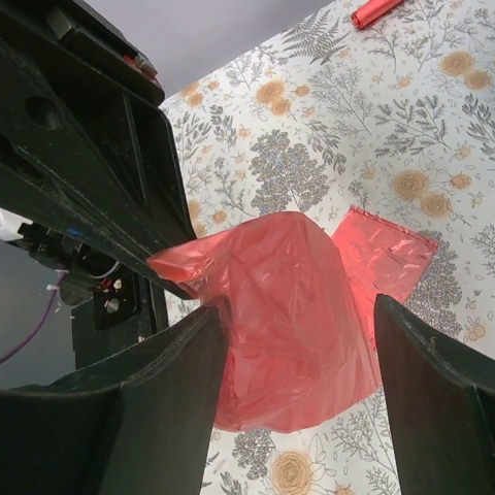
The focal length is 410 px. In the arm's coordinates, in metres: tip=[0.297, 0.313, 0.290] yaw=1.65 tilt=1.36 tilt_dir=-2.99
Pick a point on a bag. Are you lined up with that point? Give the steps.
Bag: pixel (295, 330)
Where the gripper would land, going straight down: (314, 316)
Offset right in the picture ~ -0.007 m
Offset up in the picture ~ -0.007 m
Picture right, in the arm's axes = (cos(yaw), sin(yaw)) = (cos(1.65), sin(1.65)) = (-0.079, 0.997)
Picture up, in the arm's axes = (-sin(yaw), cos(yaw)) = (-0.997, -0.079)
Move = offset right * picture right + offset up * picture up = -0.007 * (-0.079, 0.997) + (-0.007) * (-0.997, -0.079) = (0.008, -0.006) m
Target = tip + move = (0.297, 0.313) + (0.008, -0.006) = (0.305, 0.307) m
Length of the move = sqrt(0.008**2 + (-0.006)**2) = 0.010 m
Lined up (within 0.02 m)? 0.010 < 0.02, so yes
